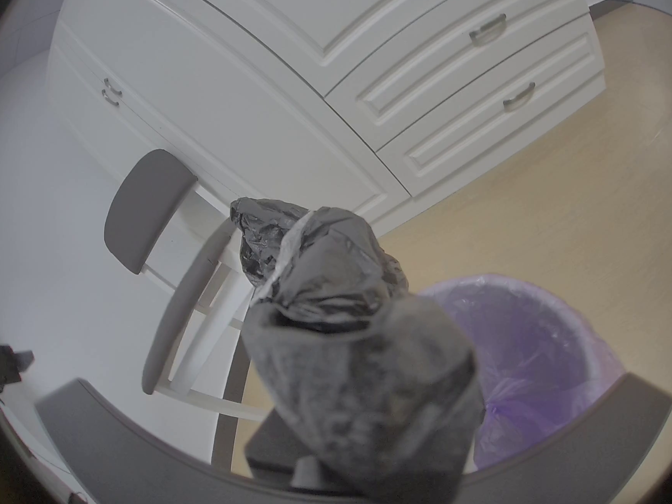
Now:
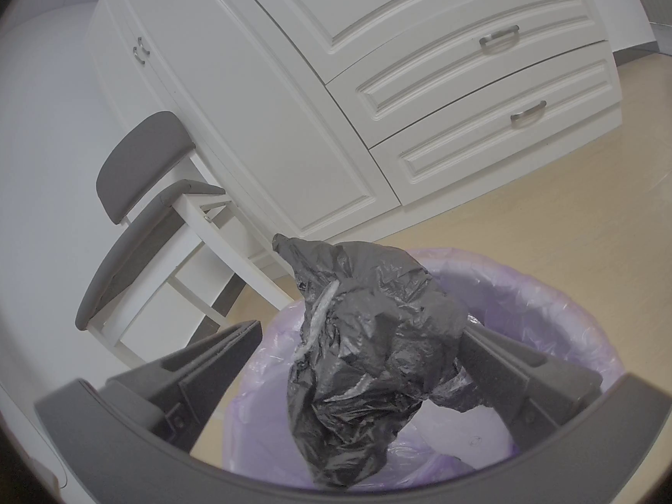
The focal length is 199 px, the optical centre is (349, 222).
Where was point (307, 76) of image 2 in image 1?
[303, 90]
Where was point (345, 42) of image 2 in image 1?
[337, 51]
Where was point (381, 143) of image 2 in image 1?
[386, 145]
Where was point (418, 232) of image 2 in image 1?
[429, 219]
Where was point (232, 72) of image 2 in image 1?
[221, 97]
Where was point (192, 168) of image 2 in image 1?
[202, 201]
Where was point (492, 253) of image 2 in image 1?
[501, 232]
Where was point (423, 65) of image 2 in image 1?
[417, 65]
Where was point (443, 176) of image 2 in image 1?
[446, 165]
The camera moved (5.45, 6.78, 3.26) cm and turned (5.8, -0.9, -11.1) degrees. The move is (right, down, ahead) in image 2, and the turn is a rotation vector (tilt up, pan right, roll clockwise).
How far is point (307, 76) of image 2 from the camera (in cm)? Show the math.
Same point in image 1: (303, 90)
Lens distortion: too large to triangulate
Depth by eye ≈ 39.1 cm
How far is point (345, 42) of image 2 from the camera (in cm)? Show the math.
Same point in image 1: (337, 51)
Lens distortion: too large to triangulate
Depth by eye ≈ 33.9 cm
